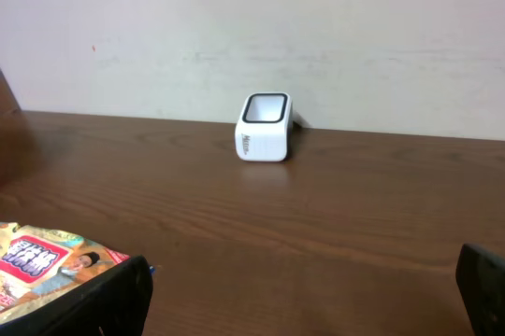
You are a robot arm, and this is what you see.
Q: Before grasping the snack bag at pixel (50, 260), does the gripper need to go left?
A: Yes
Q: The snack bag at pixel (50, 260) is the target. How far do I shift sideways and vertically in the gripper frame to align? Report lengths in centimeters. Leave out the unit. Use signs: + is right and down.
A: -24.1, 13.5
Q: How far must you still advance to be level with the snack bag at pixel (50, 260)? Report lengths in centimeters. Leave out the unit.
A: 15.5
